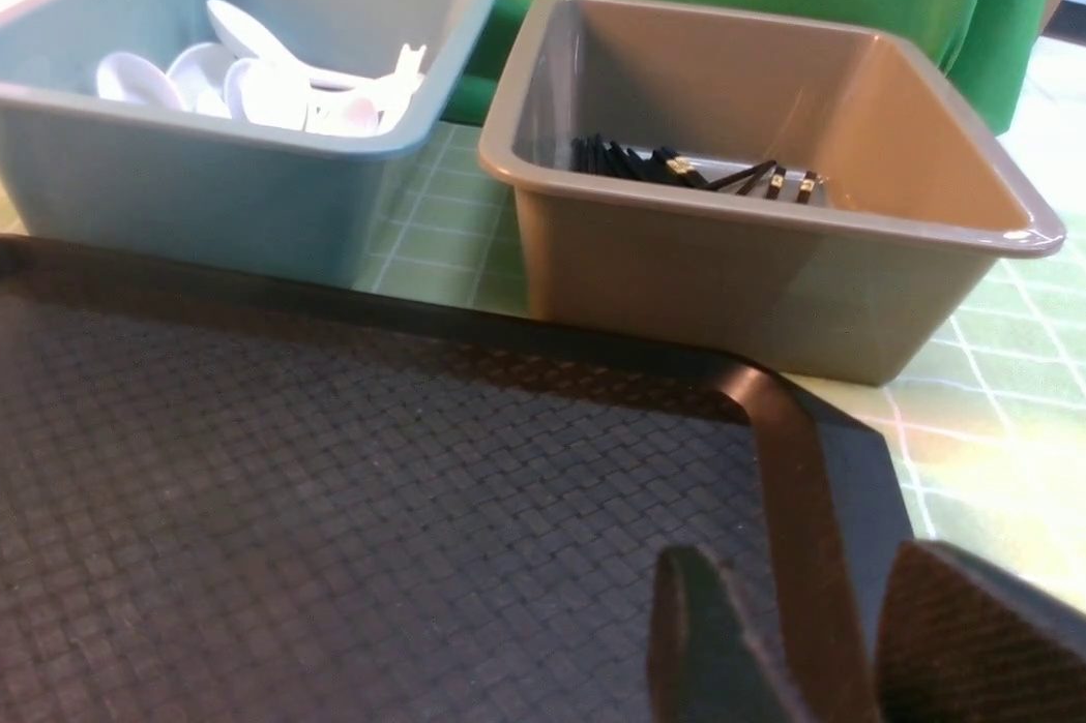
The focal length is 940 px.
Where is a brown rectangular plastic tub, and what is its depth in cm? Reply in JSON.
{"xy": [715, 278], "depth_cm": 35.0}
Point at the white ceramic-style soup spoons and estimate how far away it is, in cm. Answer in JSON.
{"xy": [271, 82], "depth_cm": 52.5}
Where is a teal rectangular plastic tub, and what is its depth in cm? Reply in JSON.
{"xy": [199, 184], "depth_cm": 37.8}
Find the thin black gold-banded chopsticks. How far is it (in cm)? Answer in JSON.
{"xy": [643, 163], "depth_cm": 53.5}
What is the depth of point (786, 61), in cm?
52.8
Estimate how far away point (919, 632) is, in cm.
10.1
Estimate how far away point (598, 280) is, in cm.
36.2
